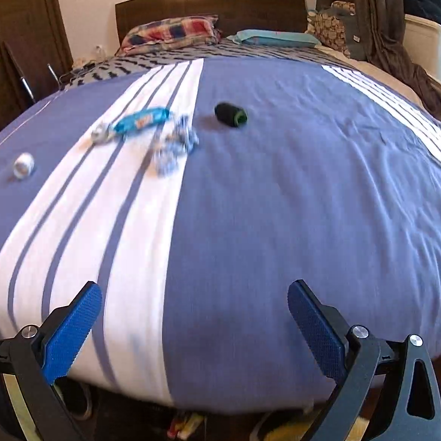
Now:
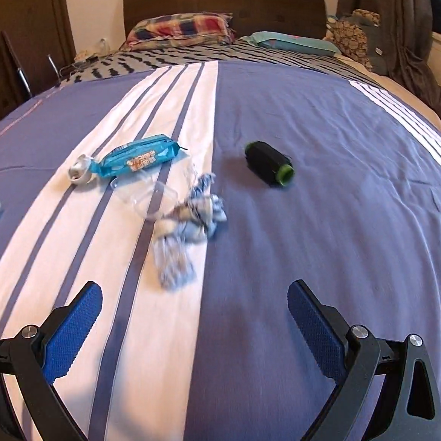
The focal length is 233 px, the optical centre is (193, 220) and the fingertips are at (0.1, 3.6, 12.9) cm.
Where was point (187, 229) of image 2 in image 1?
[174, 146]
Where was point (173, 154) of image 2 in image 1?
[165, 117]
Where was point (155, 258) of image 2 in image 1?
[154, 164]
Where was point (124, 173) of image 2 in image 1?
[132, 130]
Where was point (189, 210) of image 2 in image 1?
[174, 135]
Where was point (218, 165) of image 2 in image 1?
[196, 120]
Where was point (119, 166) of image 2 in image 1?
[129, 125]
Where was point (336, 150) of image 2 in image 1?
[289, 108]
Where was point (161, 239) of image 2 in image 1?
[157, 153]
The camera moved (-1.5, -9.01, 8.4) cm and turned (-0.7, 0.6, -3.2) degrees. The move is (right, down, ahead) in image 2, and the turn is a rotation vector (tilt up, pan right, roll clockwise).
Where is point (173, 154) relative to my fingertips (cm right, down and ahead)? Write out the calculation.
In image 1: (165, 117)
Lens distortion: too large to triangulate
Depth by eye ≈ 22.8 cm
Right of the camera = (x − centre x) × depth / focal length = (173 − 193) × 22.8 / 233 = -2.0 cm
Down from the camera = (y − centre y) × depth / focal length = (154 − 220) × 22.8 / 233 = -6.5 cm
From the fingertips = (right, down, depth) − fingertips = (-2.0, -6.5, 22.8) − (0.1, 3.6, 12.9) = (-2.1, -10.1, 9.9) cm
Between the fingers? no
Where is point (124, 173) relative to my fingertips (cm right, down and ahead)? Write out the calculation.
In image 1: (132, 130)
Lens distortion: too large to triangulate
Depth by eye ≈ 23.2 cm
Right of the camera ≈ -7.1 cm
Down from the camera ≈ -4.8 cm
From the fingertips = (right, down, depth) − fingertips = (-7.1, -4.8, 23.2) − (0.1, 3.6, 12.9) = (-7.2, -8.4, 10.3) cm
Between the fingers? no
